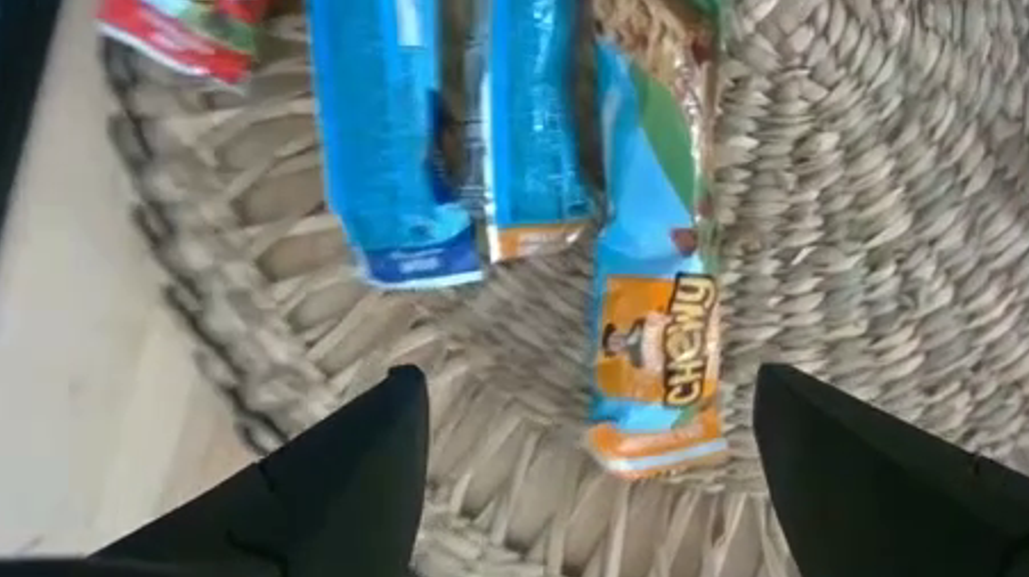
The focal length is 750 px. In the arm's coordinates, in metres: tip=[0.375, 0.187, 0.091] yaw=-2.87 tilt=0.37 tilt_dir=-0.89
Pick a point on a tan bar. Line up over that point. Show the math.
Tan bar: pixel (655, 306)
Going straight down, the gripper lands at: (627, 350)
Gap right in the picture ≈ 0.006 m
Gap up in the picture ≈ 0.011 m
Picture right, in the arm's axes = (cos(yaw), sin(yaw)) = (cos(-2.87), sin(-2.87)) = (-0.963, -0.268)
Picture up, in the arm's axes = (-sin(yaw), cos(yaw)) = (0.268, -0.963)
Move = gap right · picture right + gap up · picture up = 0.006 · (-0.963, -0.268) + 0.011 · (0.268, -0.963) = (-0.003, -0.012) m
Target = tip + move = (0.375, 0.187) + (-0.003, -0.012) = (0.372, 0.175) m
Distance to move = √((-0.003)² + (-0.012)²) = 0.012 m
Lined up already (within 0.02 m)? 0.012 < 0.02, so yes
